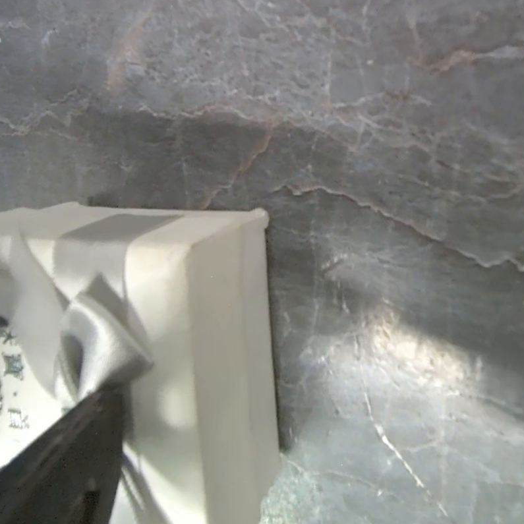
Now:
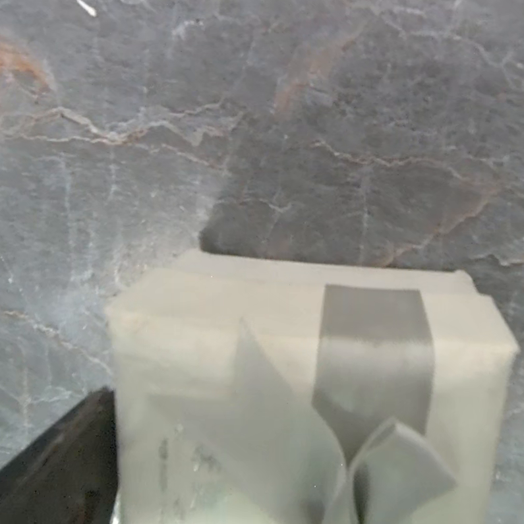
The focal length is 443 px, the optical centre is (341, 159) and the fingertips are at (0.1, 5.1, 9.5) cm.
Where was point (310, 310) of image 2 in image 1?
[76, 225]
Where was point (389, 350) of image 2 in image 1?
[97, 247]
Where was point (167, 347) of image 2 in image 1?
out of view
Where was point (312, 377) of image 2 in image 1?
[51, 266]
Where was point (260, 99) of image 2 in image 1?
[99, 80]
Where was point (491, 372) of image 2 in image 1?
[166, 265]
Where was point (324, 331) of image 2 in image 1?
[65, 235]
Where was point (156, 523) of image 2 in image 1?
out of view
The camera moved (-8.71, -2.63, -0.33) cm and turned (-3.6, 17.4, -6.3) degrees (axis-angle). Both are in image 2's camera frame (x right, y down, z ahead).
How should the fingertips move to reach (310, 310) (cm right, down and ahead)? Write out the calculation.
In image 1: (76, 225)
Lens distortion: small
Corrected for the turn = (76, 225) rotated by (3.6, -17.4, 6.3) degrees = (-159, 165)
Parallax in x = -159 - 310 = -469 px
Pixels from centre = -159 - 341 = -500 px
Depth = (focal length × move right - pixels from centre × move ahead) / parallax = (443 × (-8.71) - (-500) × (-0.33)) / (-469) = (-3858.53 - 165) / (-469) = -4023.53 / (-469) = 8.6 cm
Right of the camera ≈ -0.6 cm
Down from the camera ≈ 2.7 cm
From the fingertips = (right, down, depth) - fingertips = (-0.6, 2.7, 8.6) - (0.1, 5.1, 9.5) = (-0.7, -2.4, -0.9) cm
Between the fingers? no
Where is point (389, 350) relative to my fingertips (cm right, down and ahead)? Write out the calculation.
In image 1: (97, 247)
Lens distortion: small
Corrected for the turn = (97, 247) rotated by (3.6, -17.4, 6.3) degrees = (-127, 195)
Parallax in x = -127 - 389 = -516 px
Pixels from centre = -127 - 341 = -468 px
Depth = (focal length × move right - pixels from centre × move ahead) / parallax = (443 × (-8.71) - (-468) × (-0.33)) / (-516) = (-3858.53 - 154.44) / (-516) = -4012.97 / (-516) = 7.8 cm
Right of the camera ≈ 0.8 cm
Down from the camera ≈ 3.1 cm
From the fingertips = (right, down, depth) - fingertips = (0.8, 3.1, 7.8) - (0.1, 5.1, 9.5) = (0.7, -2.0, -1.7) cm
Between the fingers? no
